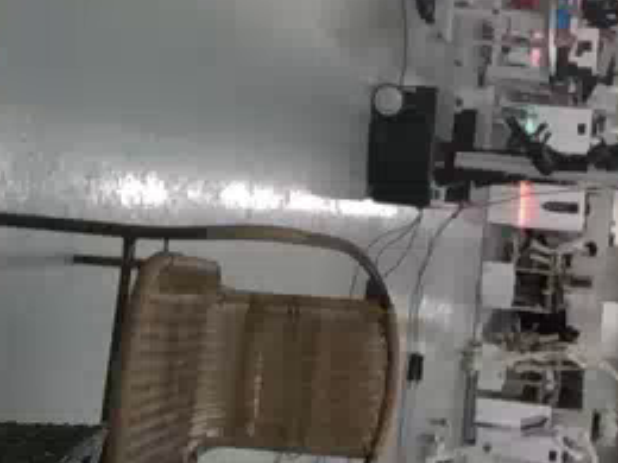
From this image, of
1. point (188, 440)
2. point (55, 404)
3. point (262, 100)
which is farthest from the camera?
point (262, 100)

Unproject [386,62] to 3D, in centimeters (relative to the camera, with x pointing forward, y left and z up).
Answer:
(477.3, -39.9, 87.0)

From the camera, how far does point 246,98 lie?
2988 millimetres

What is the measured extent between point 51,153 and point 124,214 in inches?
14.00

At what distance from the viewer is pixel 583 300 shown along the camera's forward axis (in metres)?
9.194

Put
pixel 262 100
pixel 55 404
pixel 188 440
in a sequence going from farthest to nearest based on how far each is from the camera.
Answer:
pixel 262 100 > pixel 55 404 > pixel 188 440

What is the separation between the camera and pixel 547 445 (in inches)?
284.82

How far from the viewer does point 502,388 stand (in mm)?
9185

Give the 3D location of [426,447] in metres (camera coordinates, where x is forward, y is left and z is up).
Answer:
(7.227, -0.911, -1.655)

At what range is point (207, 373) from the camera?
183.8 cm

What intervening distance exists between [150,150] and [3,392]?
0.735m

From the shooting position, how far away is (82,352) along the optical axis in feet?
7.264

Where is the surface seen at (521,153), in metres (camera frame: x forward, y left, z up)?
(4.535, -1.050, 0.388)

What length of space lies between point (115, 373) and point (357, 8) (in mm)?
2908

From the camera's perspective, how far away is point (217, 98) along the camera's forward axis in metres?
2.782

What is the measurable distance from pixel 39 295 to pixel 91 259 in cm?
16.6

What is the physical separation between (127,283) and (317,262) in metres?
2.392

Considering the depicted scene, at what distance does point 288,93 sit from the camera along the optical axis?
3387mm

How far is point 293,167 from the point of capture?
350.3 centimetres

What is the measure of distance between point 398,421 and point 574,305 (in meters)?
3.860

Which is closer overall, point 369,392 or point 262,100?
point 369,392
